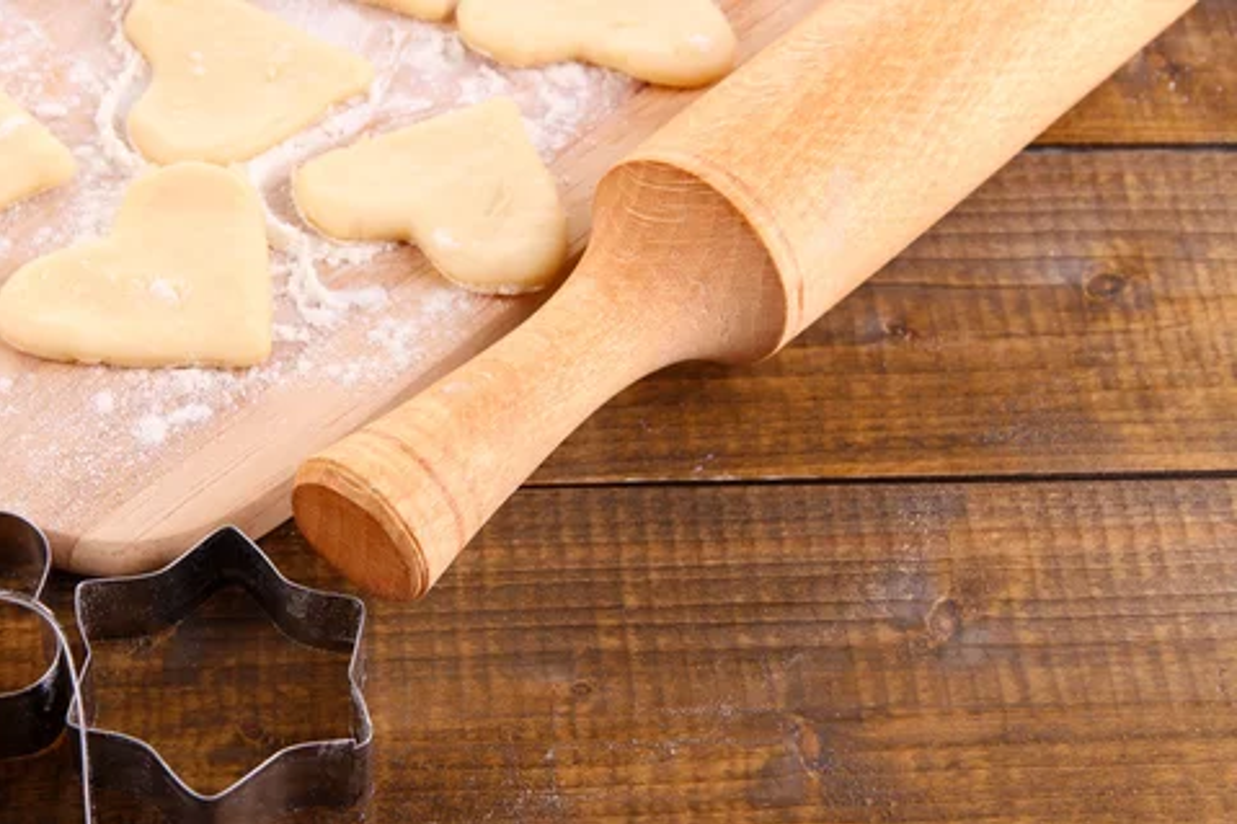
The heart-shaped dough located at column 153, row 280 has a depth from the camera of 22 in.
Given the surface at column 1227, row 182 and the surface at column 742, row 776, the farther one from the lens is the surface at column 1227, row 182.
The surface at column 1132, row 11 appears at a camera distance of 23 in.
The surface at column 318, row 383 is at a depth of 22 in.
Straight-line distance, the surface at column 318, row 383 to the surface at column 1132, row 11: 7 in.
